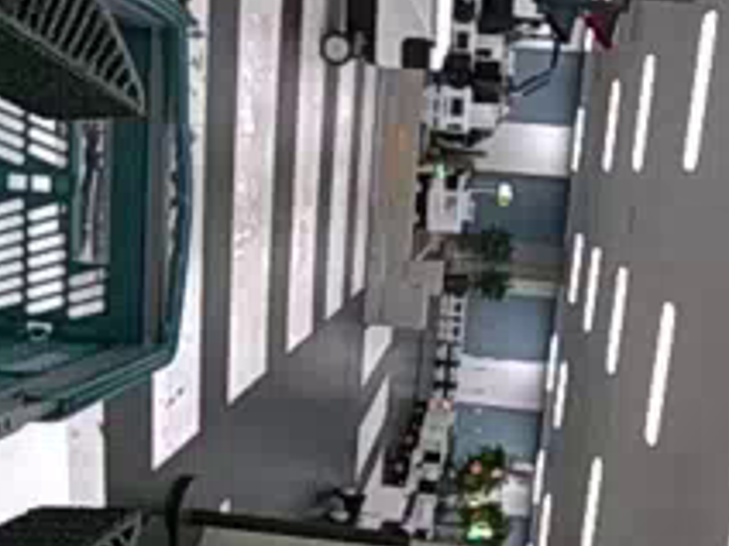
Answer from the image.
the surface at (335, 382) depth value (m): 5.71
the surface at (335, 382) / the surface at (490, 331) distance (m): 6.45
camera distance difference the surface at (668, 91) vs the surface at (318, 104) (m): 2.76
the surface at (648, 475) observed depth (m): 6.33
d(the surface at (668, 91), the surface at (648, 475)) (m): 3.69
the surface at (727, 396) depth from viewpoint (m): 4.56
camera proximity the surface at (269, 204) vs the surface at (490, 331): surface at (269, 204)
